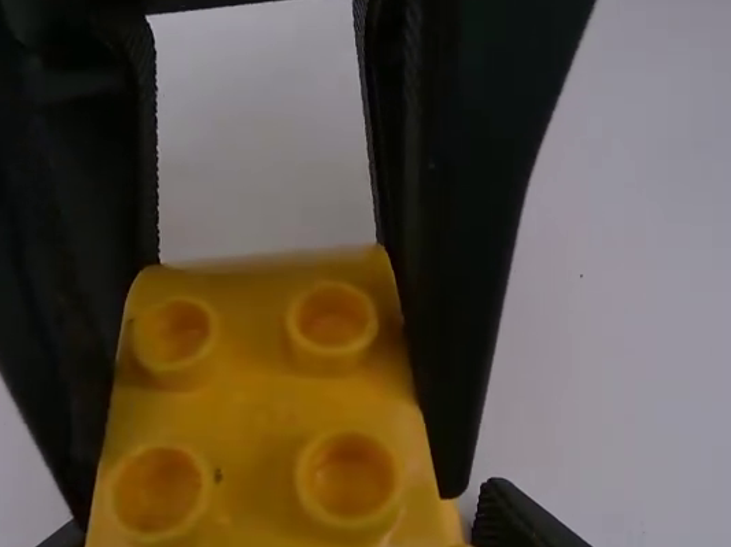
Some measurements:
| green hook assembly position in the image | Not in view. |
